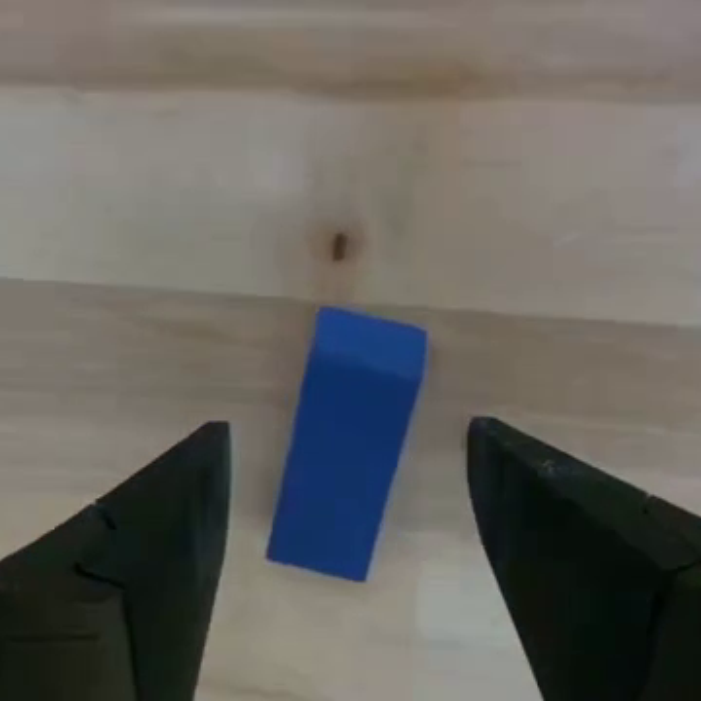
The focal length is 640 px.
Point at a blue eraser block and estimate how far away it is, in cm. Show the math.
Position in the image: (367, 359)
Edges: (293, 432), (397, 456)
Size in the image = √((397 - 293)² + (456 - 432)²) = 107 px
Actual size ≈ 1.8 cm
Distance from the camera = focal length · actual size / size in the image = 640 · 1.8 / 107 = 10.8 cm
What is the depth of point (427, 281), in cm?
10.3
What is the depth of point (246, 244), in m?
0.105
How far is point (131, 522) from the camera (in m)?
0.070
